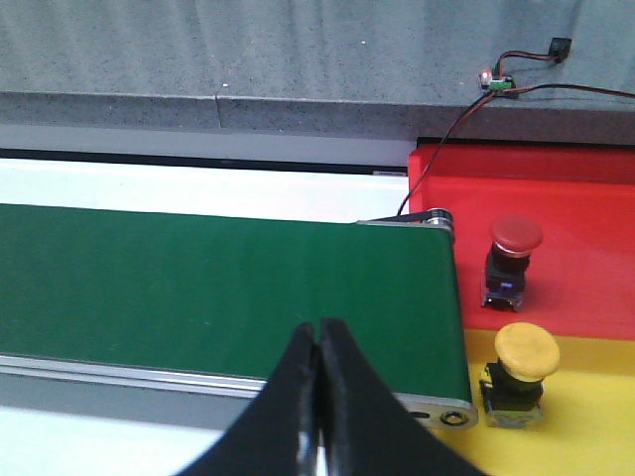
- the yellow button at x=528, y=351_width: 3.7 centimeters.
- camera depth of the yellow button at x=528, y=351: 29.6 centimeters.
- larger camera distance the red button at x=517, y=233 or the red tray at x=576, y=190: The red tray.
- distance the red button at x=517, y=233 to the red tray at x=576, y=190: 20.8 centimeters.
